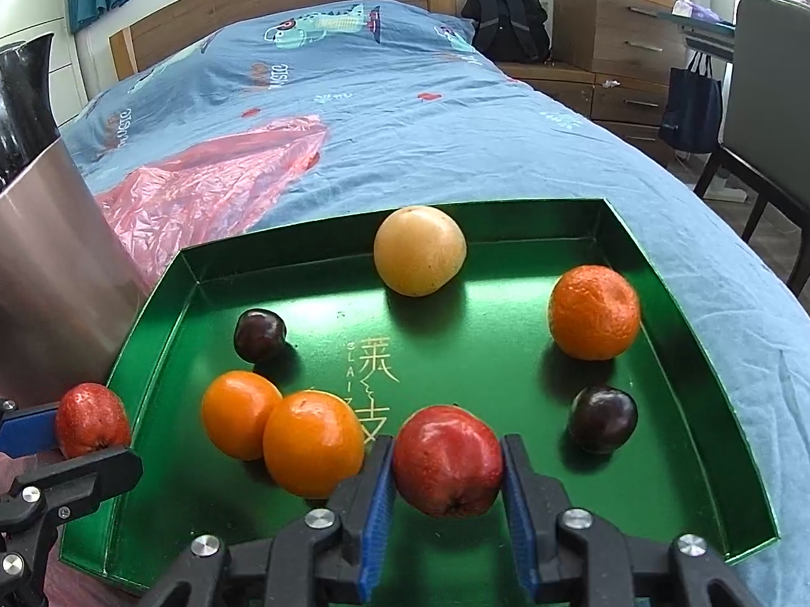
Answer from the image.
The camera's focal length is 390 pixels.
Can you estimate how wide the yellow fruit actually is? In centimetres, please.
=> Looks like 5.0 cm.
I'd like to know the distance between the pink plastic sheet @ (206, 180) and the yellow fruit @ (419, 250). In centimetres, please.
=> Best guess: 33.7 cm.
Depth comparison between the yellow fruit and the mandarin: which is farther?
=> I'd go with the yellow fruit.
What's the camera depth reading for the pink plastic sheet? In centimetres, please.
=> Maybe 35.6 cm.
